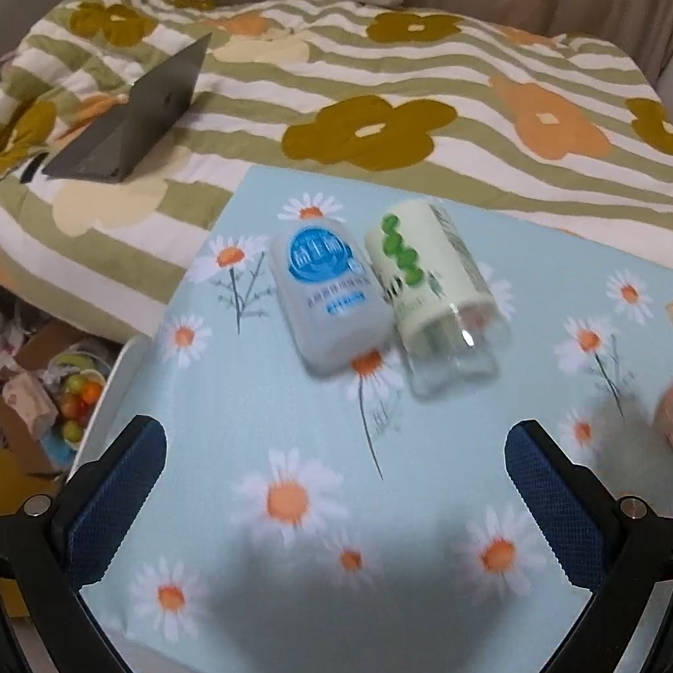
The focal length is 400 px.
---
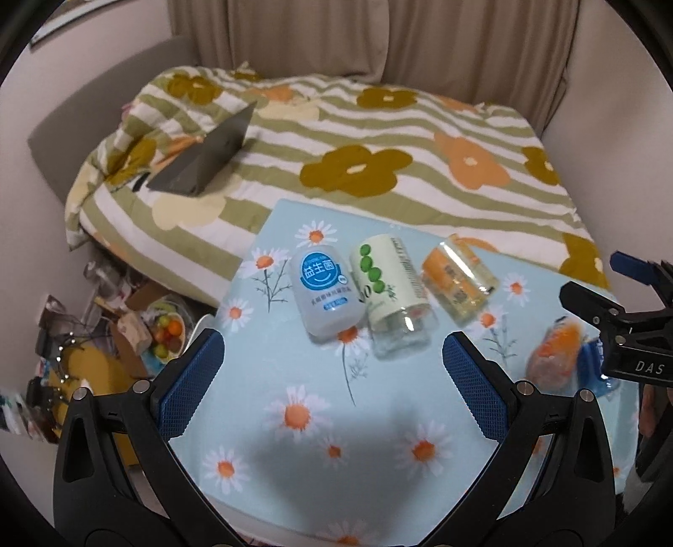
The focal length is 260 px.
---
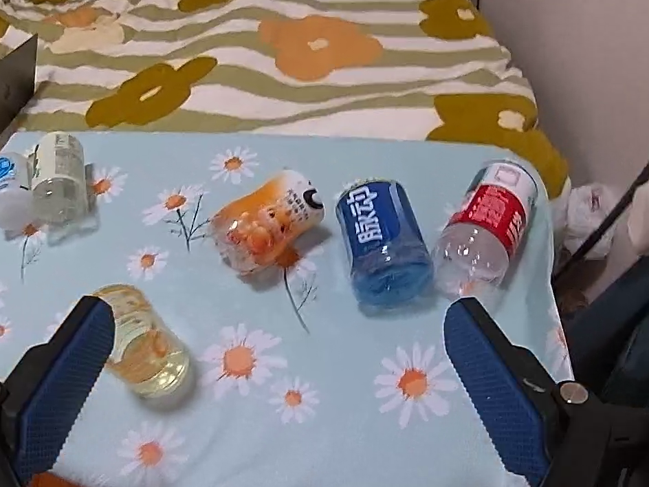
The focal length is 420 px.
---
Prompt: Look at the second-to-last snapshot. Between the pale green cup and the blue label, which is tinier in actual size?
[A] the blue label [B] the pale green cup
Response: [A] the blue label

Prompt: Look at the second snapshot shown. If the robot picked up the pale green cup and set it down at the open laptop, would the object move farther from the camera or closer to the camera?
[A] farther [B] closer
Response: [A] farther

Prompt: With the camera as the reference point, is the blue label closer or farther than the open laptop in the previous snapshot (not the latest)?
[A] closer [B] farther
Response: [A] closer

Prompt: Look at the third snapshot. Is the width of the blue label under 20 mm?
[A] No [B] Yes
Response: [A] No

